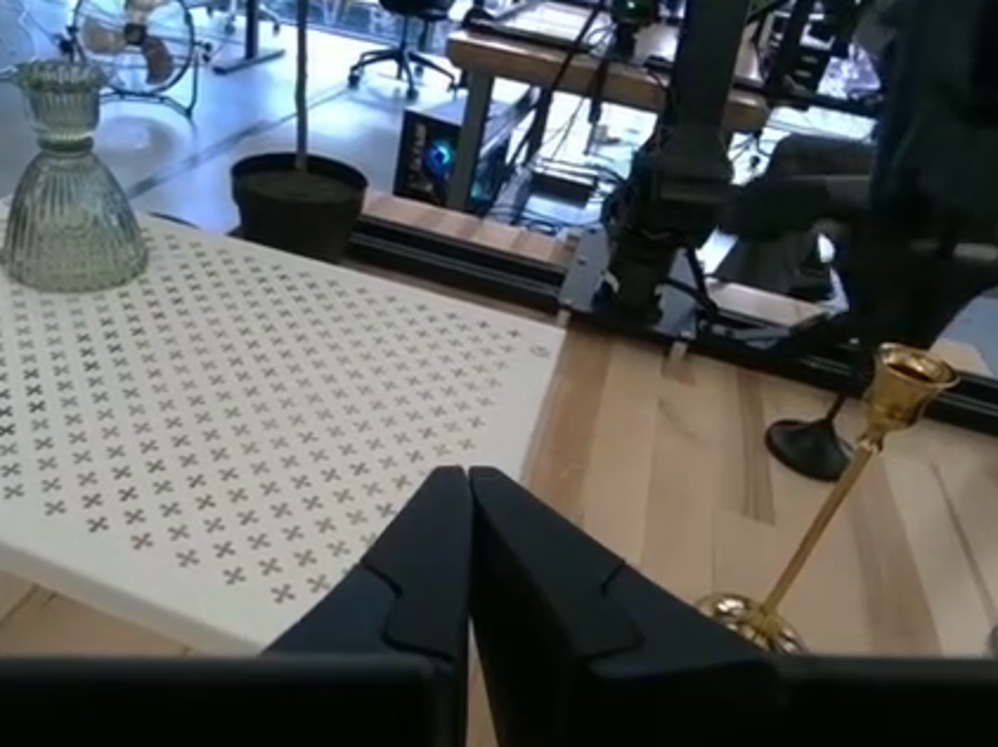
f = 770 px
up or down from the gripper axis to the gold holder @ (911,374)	down
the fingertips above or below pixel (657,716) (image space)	above
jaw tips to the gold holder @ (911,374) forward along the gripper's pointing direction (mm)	210
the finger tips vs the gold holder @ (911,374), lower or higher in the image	lower
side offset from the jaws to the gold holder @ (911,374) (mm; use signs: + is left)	-208
